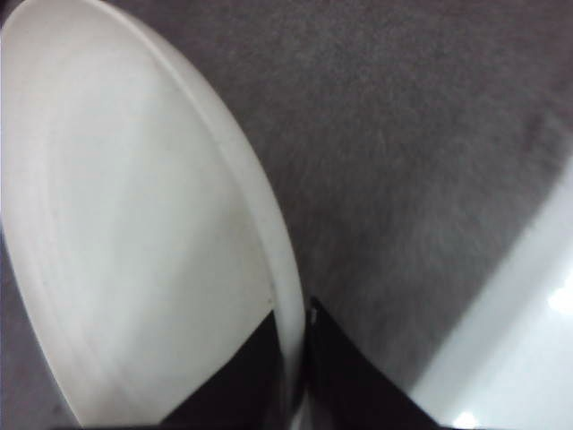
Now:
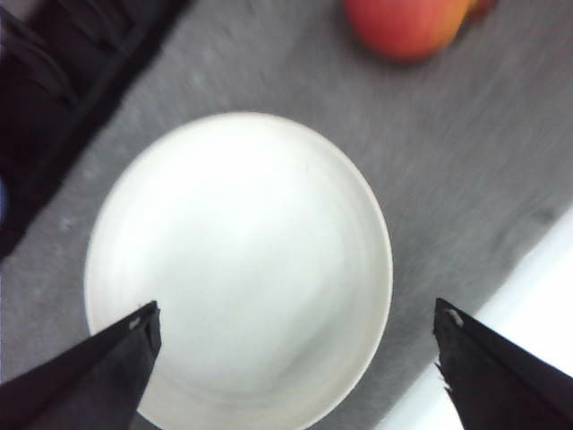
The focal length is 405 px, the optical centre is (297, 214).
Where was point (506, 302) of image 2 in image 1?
[554, 224]
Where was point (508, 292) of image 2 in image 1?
[555, 209]
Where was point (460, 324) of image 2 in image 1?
on the gripper
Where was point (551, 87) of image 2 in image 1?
out of view
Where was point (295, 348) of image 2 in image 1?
hidden
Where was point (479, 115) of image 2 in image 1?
out of view
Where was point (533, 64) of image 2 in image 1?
out of view
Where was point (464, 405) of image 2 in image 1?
on the gripper
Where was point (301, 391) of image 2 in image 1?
hidden
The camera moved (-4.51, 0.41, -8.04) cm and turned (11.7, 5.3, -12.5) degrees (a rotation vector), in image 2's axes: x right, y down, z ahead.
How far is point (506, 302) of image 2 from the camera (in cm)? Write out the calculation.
Same point in image 1: (554, 224)
Lens distortion: small
Corrected for the turn = (554, 224) rotated by (-11.7, -5.3, 12.5) degrees = (496, 356)
Shift in y = 356 - 302 = 54 px
Pixels from centre = 356 - 214 = 142 px
Depth = (focal length * move down - pixels from centre * move ahead) / shift = (405 * 0.41 - 142 * (-8.04)) / 54 = (166.05 - (-1141.68)) / 54 = 1307.73 / 54 = 24.2 cm
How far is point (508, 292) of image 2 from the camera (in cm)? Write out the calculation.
Same point in image 1: (555, 209)
Lens distortion: small
Corrected for the turn = (555, 209) rotated by (-11.7, -5.3, 12.5) degrees = (499, 342)
Shift in y = 342 - 292 = 50 px
Pixels from centre = 342 - 214 = 128 px
Depth = (focal length * move down - pixels from centre * move ahead) / shift = (405 * 0.41 - 128 * (-8.04)) / 50 = (166.05 - (-1029.12)) / 50 = 1195.17 / 50 = 23.9 cm
